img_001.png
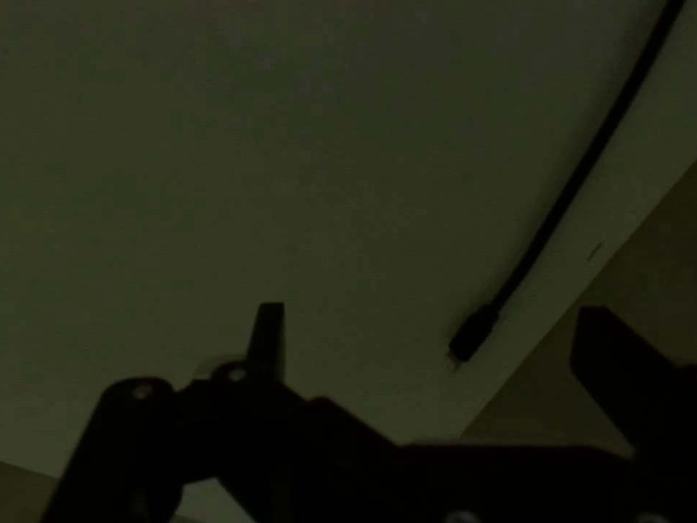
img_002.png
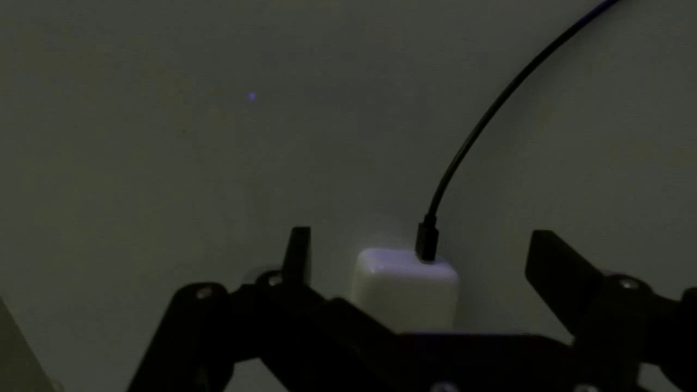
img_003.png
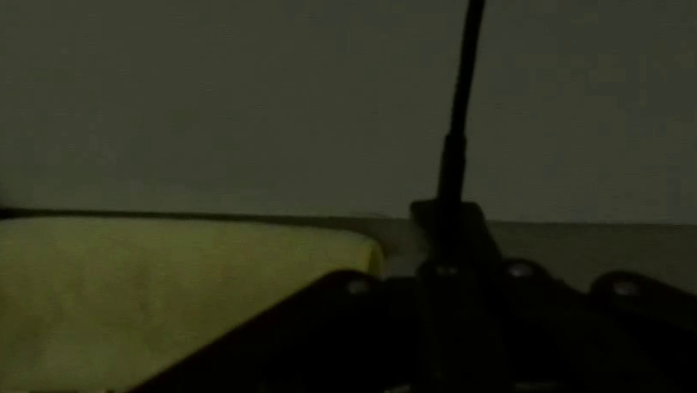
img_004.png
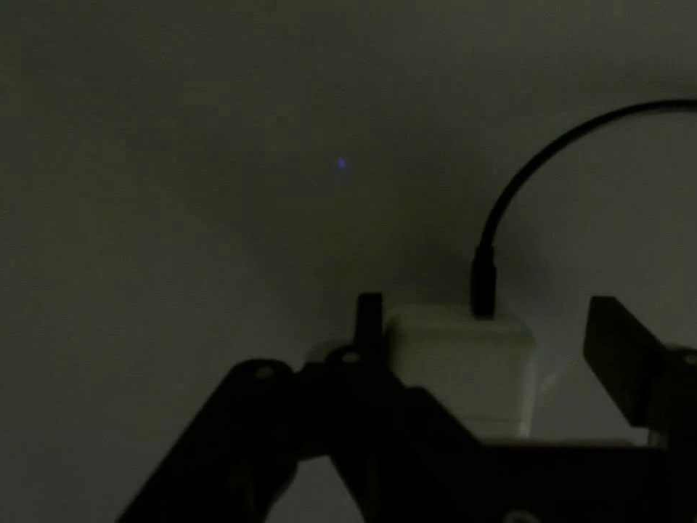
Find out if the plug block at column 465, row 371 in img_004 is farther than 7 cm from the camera yes
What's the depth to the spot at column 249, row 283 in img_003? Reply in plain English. About 29.0 cm.
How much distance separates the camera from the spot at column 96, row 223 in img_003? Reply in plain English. About 30.9 cm.
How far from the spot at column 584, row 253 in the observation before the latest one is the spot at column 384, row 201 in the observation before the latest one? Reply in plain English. Around 8.9 cm.
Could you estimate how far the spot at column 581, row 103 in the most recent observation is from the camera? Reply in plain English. Estimated at 17.0 cm.
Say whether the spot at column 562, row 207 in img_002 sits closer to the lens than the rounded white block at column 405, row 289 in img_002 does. no
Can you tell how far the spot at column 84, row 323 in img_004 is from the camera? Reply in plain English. I'd say 19.7 cm.
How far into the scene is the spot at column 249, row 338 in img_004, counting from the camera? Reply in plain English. About 19.1 cm.
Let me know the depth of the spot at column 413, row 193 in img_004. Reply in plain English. 17.9 cm.
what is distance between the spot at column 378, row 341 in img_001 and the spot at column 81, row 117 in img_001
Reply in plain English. 11.9 cm or so.
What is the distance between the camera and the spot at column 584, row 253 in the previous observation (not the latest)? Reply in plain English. It's roughly 27.3 cm from the lens.
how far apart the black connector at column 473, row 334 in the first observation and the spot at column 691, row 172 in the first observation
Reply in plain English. Approximately 8.0 cm.
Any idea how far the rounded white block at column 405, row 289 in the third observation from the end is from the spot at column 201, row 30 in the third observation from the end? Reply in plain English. Somewhere around 14.0 cm.
